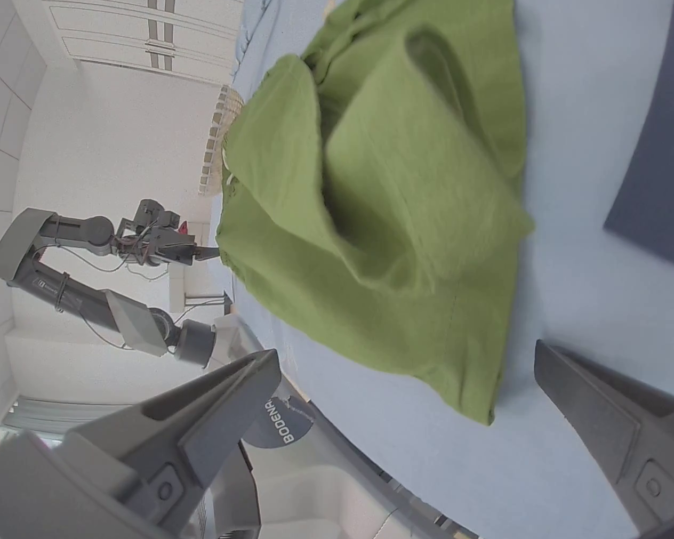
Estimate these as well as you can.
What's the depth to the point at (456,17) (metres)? ~0.085 metres
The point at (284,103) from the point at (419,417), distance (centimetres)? ~25.2 centimetres
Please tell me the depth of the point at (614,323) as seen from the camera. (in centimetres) ~5.9 centimetres
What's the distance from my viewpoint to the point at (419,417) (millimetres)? ~136 millimetres
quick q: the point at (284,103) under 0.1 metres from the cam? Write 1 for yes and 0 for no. 0
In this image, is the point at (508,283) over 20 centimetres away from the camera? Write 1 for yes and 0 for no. 0
